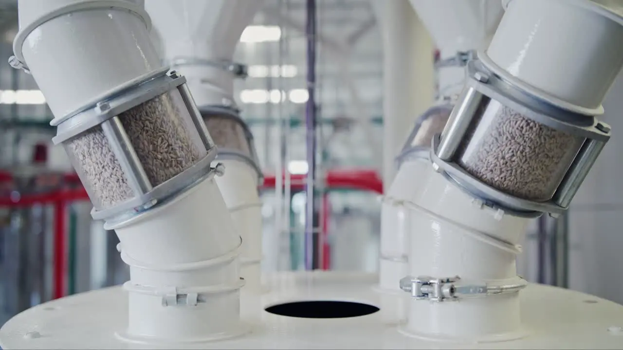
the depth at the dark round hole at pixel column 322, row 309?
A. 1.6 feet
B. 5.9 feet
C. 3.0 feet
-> B
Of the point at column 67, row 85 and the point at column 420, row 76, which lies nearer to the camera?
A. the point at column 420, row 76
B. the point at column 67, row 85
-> B
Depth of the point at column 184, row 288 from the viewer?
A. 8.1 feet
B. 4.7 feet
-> B
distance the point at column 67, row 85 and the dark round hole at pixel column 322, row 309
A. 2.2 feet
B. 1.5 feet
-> A
